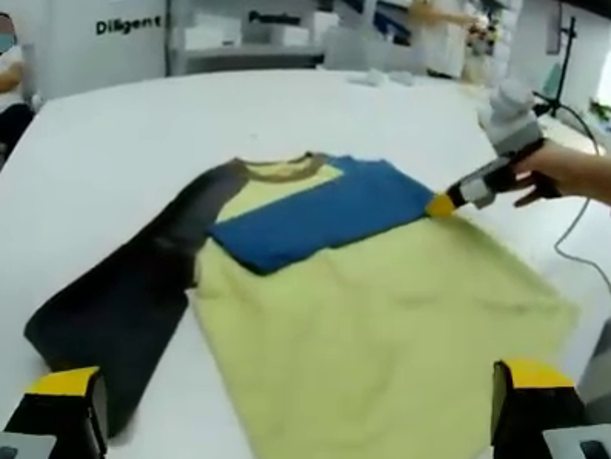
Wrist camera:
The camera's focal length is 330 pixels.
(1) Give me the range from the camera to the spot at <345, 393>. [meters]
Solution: 0.212 meters.
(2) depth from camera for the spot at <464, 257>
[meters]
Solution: 0.344 meters.
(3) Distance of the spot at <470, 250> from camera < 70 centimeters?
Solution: Yes.
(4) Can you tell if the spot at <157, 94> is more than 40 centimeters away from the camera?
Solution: Yes.
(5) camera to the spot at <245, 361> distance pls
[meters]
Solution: 0.224 meters.
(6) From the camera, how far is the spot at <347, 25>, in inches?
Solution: 111.8 inches.
